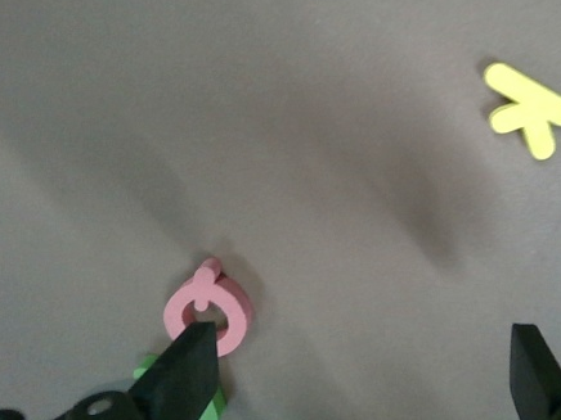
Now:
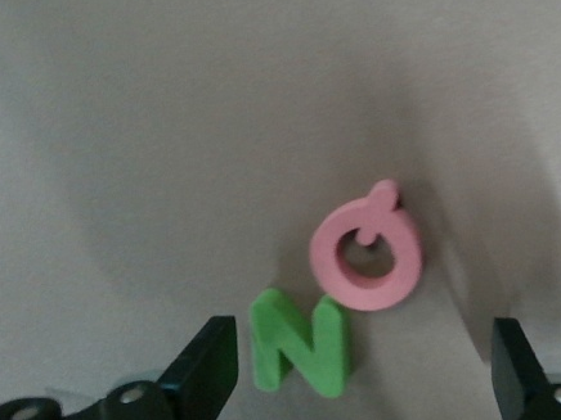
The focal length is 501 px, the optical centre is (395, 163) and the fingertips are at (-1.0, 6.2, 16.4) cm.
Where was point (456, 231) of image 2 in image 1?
[269, 289]
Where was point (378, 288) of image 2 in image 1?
[221, 339]
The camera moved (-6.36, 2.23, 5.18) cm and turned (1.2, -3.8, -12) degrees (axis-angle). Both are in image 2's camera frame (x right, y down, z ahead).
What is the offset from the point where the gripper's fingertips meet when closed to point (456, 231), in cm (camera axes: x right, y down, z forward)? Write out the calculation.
In image 1: (269, 289)
Lens distortion: small
With the camera's turn undone = (269, 289) rotated by (-1.2, 3.8, 12) degrees = (279, 273)
Disparity in x = 279 − 456 = -177 px
Pixels from centre = 279 − 395 = -116 px
Depth = (focal length × move right − pixels from centre × move ahead) / disparity = (501 × (-6.36) − (-116) × 5.18) / (-177) = (-3186.36 − (-600.88)) / (-177) = -2585.48 / (-177) = 14.6 cm
Right of the camera = (x − centre x) × depth / focal length = (456 − 395) × 14.6 / 501 = 1.8 cm
Down from the camera = (y − centre y) × depth / focal length = (231 − 163) × 14.6 / 501 = 2.0 cm
Offset = (right, down, depth) − fingertips = (1.8, 2.0, 14.6) − (-1.0, 6.2, 16.4) = (2.8, -4.2, -1.8) cm
Between the fingers? no
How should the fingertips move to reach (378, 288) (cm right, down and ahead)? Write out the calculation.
In image 1: (221, 339)
Lens distortion: small
With the camera's turn undone = (221, 339) rotated by (-1.2, 3.8, 12) degrees = (223, 311)
Disparity in x = 223 − 378 = -155 px
Pixels from centre = 223 − 395 = -172 px
Depth = (focal length × move right − pixels from centre × move ahead) / disparity = (501 × (-6.36) − (-172) × 5.18) / (-155) = (-3186.36 − (-890.96)) / (-155) = -2295.4 / (-155) = 14.8 cm
Right of the camera = (x − centre x) × depth / focal length = (378 − 395) × 14.8 / 501 = -0.5 cm
Down from the camera = (y − centre y) × depth / focal length = (288 − 163) × 14.8 / 501 = 3.7 cm
Offset = (right, down, depth) − fingertips = (-0.5, 3.7, 14.8) − (-1.0, 6.2, 16.4) = (0.5, -2.5, -1.6) cm
Between the fingers? no
